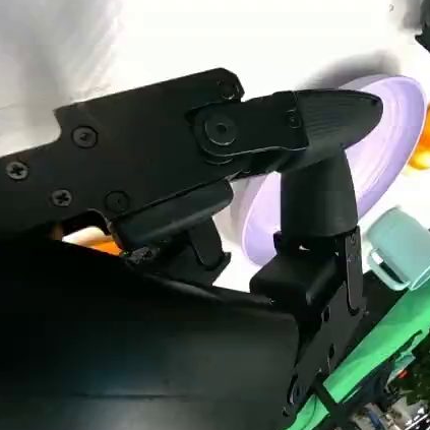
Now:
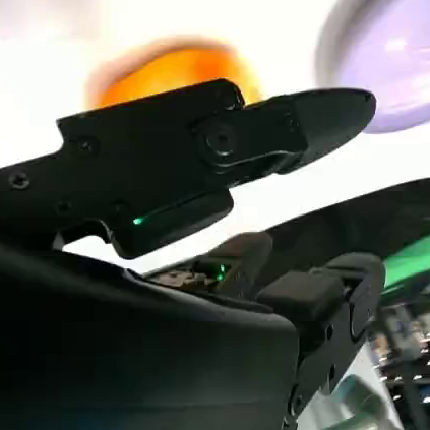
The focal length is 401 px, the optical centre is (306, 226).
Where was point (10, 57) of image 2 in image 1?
out of view
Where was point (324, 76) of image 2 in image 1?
[232, 227]
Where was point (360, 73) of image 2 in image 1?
[264, 217]
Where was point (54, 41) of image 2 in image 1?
out of view
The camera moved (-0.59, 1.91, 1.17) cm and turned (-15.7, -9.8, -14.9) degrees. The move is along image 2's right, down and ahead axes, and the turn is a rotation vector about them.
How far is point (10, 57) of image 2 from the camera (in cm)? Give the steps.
Same point in image 1: out of view, so can't triangulate
Estimated depth ~ 18.7 cm
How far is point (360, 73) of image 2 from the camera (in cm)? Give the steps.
Same point in image 1: (264, 217)
Lens distortion: small
Corrected for the turn = (264, 217) rotated by (15.7, 9.8, 14.9) degrees = (351, 103)
Disparity in y = 103 - 73 = 30 px
Pixels from centre = 103 - 226 = -123 px
Depth = (focal length * move down - pixels from centre * move ahead) / disparity = (401 * 1.91 - (-123) * 1.17) / 30 = (765.91 - (-143.91)) / 30 = 909.82 / 30 = 30.3 cm
